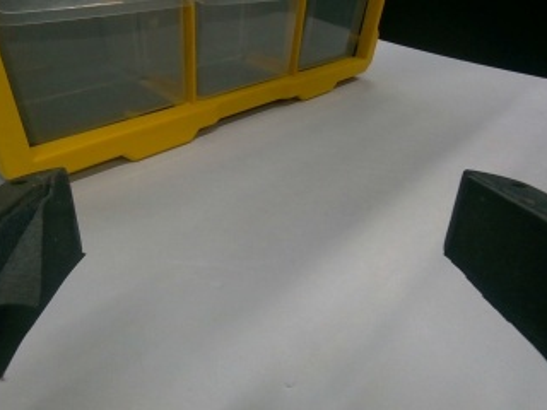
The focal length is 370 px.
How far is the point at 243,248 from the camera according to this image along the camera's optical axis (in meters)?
0.196

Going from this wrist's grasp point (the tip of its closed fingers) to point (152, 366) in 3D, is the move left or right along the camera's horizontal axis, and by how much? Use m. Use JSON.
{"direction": "left", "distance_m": 0.042}

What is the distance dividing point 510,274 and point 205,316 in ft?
0.396

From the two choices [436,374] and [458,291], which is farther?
[458,291]

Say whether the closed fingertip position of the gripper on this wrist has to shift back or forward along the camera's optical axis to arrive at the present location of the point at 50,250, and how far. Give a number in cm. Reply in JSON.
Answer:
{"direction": "back", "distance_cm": 3.2}

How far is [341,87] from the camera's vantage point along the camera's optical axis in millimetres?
419

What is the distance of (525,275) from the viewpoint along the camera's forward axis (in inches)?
2.60

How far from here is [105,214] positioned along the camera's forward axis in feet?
0.671

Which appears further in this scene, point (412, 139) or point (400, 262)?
point (412, 139)

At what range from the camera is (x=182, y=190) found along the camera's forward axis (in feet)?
0.759

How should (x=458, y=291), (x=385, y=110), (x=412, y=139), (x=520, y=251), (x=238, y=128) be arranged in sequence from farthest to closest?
(x=385, y=110), (x=412, y=139), (x=238, y=128), (x=458, y=291), (x=520, y=251)

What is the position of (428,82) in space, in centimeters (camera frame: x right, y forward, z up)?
(18.6, 46.4, 14.8)

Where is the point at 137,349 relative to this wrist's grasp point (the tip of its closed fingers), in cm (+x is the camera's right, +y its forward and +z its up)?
(-5.0, 3.4, -6.2)

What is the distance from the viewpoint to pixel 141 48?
8.78 inches

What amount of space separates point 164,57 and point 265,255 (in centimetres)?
14.9

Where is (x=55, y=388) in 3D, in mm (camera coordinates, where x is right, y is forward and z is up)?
(-78, 126, -66)

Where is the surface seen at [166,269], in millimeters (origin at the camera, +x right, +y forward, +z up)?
(-52, 178, -31)

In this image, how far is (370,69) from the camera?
1.602 feet

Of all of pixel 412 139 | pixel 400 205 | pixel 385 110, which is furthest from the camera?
pixel 385 110

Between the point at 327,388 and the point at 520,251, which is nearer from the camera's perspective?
the point at 520,251

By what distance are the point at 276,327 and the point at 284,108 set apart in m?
0.243

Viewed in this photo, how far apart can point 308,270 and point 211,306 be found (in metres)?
0.053

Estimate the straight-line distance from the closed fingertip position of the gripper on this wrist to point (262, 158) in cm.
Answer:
17.1

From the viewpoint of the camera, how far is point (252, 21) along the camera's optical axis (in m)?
0.283

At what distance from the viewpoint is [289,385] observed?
0.140m

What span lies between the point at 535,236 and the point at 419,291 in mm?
132

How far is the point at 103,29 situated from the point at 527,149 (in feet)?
1.142
